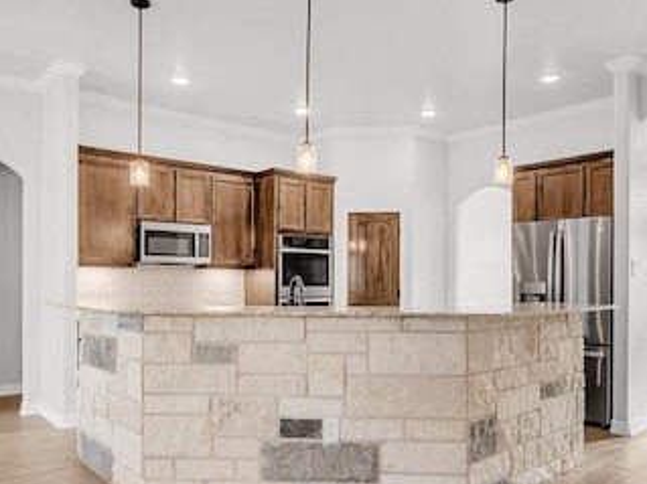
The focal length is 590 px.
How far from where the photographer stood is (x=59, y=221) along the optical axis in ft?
16.7

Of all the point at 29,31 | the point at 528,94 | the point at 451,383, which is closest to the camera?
the point at 451,383

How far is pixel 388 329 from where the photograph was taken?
305 cm

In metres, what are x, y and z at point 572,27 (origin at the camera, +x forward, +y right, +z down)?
(4.37, 1.76, -1.49)

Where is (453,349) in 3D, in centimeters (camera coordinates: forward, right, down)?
(301, 67, 56)

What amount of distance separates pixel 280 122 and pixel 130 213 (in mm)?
2037

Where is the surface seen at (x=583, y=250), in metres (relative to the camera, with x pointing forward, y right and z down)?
(5.28, 2.30, 0.09)

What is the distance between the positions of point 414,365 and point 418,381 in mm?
86

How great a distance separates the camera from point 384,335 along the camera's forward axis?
3.04 meters

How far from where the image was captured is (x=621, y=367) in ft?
15.8

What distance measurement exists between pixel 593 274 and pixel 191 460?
3810mm

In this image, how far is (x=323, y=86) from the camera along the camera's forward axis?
5.66 metres

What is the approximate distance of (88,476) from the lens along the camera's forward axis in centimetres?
355

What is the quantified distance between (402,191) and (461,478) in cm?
452

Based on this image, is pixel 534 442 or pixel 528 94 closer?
pixel 534 442

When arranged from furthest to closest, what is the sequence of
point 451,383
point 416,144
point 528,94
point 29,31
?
point 416,144 → point 528,94 → point 29,31 → point 451,383

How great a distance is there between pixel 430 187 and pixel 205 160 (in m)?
2.69

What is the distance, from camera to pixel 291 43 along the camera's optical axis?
466 centimetres

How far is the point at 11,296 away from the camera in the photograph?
6.52 metres

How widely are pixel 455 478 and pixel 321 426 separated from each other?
0.74 metres

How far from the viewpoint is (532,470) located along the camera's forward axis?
11.2 feet

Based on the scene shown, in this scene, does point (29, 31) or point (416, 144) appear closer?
point (29, 31)

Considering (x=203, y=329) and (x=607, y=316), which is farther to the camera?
(x=607, y=316)
